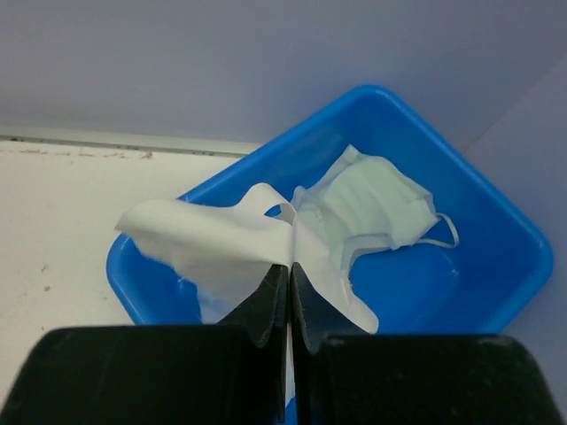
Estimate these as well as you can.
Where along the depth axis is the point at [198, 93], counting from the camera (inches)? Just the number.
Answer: 18.0
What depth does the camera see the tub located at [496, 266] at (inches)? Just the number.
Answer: 17.0
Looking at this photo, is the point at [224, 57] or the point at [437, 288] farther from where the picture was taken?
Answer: point at [437, 288]
